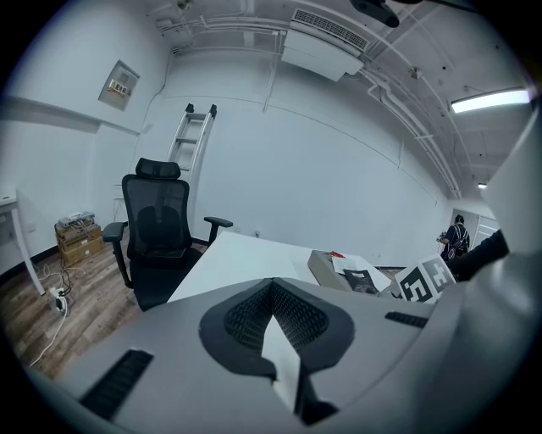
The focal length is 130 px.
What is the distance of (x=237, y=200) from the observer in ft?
5.503

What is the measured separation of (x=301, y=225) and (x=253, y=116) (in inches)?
65.64

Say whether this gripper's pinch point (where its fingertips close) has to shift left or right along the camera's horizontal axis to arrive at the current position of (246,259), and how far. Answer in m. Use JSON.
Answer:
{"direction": "left", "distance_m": 0.089}

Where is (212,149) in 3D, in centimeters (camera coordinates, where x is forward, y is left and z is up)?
(151.2, 78.9, 88.9)

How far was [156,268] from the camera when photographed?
559 millimetres

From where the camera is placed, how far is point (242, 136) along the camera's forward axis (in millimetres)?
1506

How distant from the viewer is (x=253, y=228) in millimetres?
1779

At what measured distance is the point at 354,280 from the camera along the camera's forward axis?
0.279 meters

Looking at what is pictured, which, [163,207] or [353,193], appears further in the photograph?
[353,193]

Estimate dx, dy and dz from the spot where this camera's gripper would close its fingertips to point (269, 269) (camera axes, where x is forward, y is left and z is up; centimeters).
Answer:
(28.0, 1.3, -11.6)

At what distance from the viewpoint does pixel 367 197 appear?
1.821m

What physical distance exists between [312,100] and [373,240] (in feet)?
8.523

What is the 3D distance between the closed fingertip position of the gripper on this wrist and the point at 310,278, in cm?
33.5

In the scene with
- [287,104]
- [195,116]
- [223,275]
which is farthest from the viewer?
[287,104]

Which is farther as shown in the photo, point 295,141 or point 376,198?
point 376,198

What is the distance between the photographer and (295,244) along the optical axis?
187.0cm

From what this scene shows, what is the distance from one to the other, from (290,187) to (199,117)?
157.5 centimetres

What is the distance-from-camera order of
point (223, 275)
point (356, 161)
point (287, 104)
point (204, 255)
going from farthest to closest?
point (356, 161) > point (287, 104) > point (204, 255) > point (223, 275)

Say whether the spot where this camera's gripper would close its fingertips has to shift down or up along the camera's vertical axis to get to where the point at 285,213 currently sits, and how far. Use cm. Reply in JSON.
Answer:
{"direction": "up", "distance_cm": 9.2}

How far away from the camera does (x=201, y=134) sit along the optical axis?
1.280m

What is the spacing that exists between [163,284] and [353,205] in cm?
232.9

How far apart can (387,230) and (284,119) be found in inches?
106.46

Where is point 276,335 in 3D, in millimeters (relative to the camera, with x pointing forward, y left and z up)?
(181, -10, -215)

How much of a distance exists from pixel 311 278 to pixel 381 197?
240.4cm

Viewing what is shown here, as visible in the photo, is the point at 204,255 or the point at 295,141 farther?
the point at 295,141

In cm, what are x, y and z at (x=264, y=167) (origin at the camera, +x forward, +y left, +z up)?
(160.9, 8.5, 63.5)

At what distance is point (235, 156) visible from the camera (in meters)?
1.556
